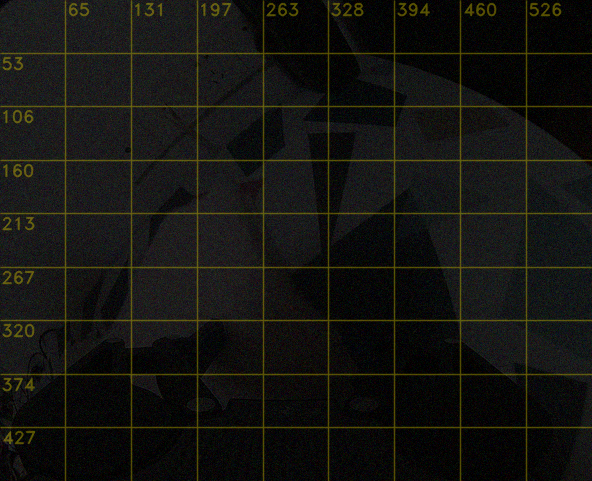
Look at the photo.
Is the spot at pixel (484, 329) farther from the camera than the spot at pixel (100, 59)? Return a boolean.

false

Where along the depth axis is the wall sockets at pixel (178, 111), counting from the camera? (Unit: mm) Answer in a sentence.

Seen from the camera, the wall sockets at pixel (178, 111) lies at a depth of 336mm.

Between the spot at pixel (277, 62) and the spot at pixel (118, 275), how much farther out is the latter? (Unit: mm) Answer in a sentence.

Measured from the camera, the spot at pixel (118, 275) sits behind the spot at pixel (277, 62) by 79mm.

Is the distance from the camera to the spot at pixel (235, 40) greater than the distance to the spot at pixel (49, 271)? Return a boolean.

false

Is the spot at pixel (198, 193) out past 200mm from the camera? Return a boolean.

true

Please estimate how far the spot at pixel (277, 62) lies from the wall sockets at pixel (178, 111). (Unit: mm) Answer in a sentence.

The spot at pixel (277, 62) and the wall sockets at pixel (178, 111) sit about 160mm from each other.

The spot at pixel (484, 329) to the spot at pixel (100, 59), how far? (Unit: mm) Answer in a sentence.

The distance of the spot at pixel (484, 329) from the spot at pixel (100, 59) is about 482mm.

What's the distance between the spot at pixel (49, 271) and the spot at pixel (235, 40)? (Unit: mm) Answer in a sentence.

The straight-line distance between the spot at pixel (49, 271) and the spot at pixel (235, 40) is 531mm.

